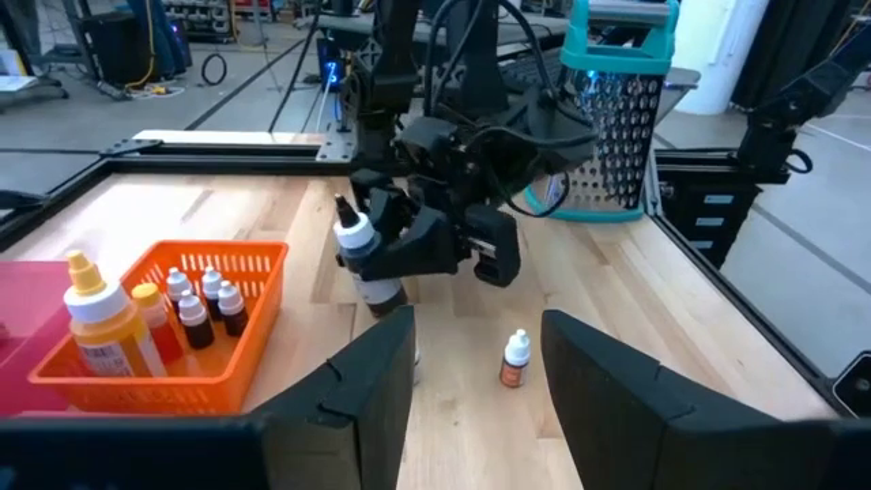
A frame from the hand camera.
Prompt: Check whether the yellow bottle at pixel (100, 316) sits less than 0.57 m away from the jaw tips.
Response: yes

